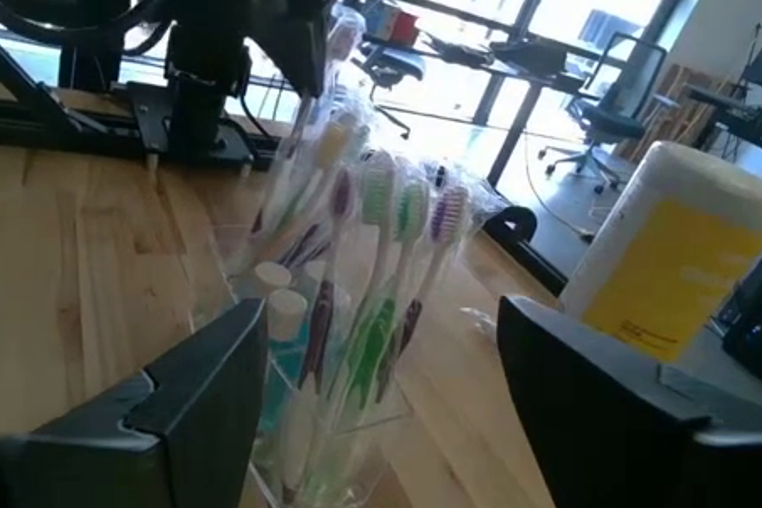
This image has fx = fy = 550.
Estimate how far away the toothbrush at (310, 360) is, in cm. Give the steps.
Real span ≈ 17.6 cm
Endpoints: (288, 490), (344, 170)
Span in pixels = √((344 − 288)² + (490 − 170)²) = 325 px
Distance from the camera = focal length × real span ÷ span in pixels = 550 × 17.6 ÷ 325 = 29.8 cm
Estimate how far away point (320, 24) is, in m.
0.34
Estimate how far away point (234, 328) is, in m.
0.09
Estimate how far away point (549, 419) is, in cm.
8.6
